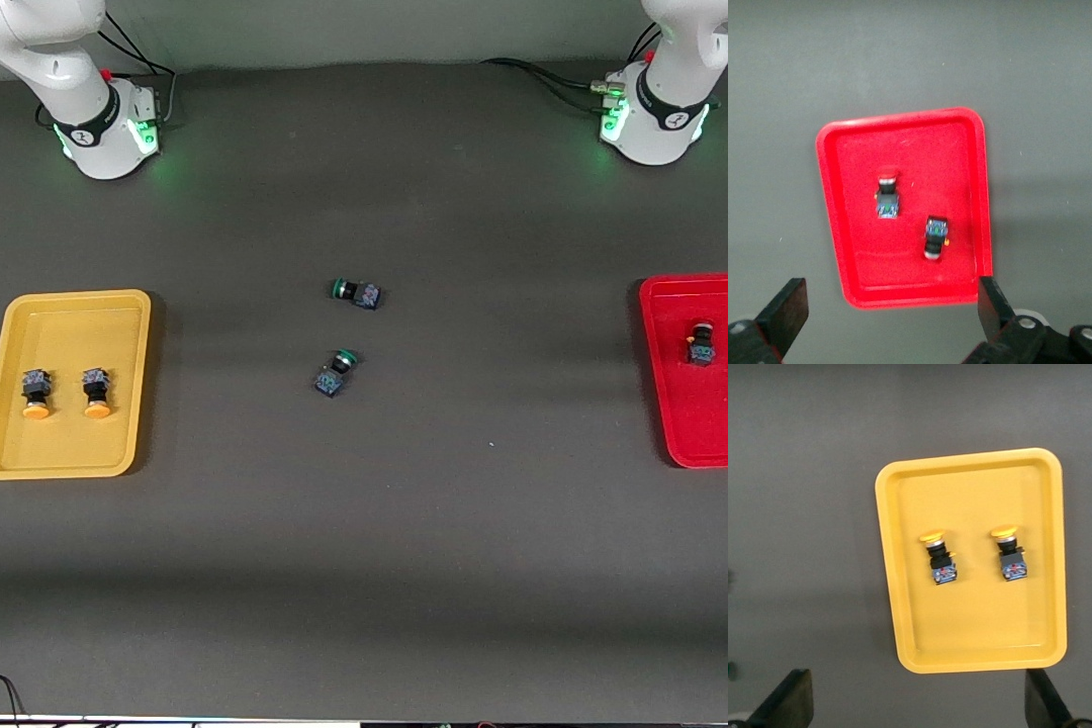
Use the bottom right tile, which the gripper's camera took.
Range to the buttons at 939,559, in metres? Depth: 0.539 m.
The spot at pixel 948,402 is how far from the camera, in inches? Its depth is about 20.7 in.
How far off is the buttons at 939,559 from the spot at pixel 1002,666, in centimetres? Somewhere around 20.3 cm.
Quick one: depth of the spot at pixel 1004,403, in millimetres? The camera is 514 mm from the spot at pixel 1004,403.
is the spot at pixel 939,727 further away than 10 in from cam yes
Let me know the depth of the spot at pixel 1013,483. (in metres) Estimated at 0.530 m.
